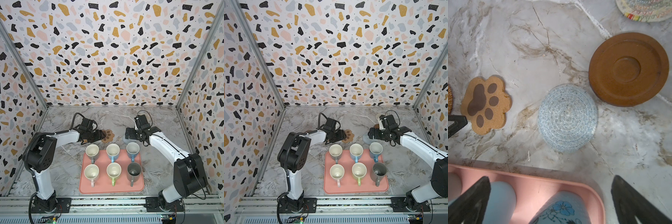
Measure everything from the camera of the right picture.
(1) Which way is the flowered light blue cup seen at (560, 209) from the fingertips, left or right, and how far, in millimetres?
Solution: About 12 millimetres to the right.
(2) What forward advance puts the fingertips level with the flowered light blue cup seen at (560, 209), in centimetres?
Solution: 1.4 centimetres more.
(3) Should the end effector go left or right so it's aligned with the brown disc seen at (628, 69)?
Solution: The answer is right.
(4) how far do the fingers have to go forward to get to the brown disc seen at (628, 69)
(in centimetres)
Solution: 13.9 centimetres from the fingertips.
